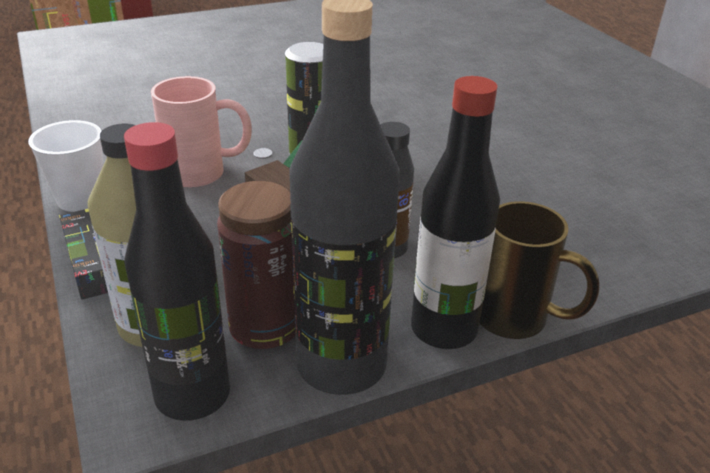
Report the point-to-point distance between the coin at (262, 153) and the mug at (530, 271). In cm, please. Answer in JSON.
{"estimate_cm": 41.0}
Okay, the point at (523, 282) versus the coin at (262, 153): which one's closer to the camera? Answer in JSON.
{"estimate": "point at (523, 282)"}
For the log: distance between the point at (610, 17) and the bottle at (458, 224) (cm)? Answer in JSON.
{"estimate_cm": 372.8}
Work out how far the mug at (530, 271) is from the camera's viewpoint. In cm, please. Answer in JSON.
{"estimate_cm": 58.5}
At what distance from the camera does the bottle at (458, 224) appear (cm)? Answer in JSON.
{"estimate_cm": 54.1}
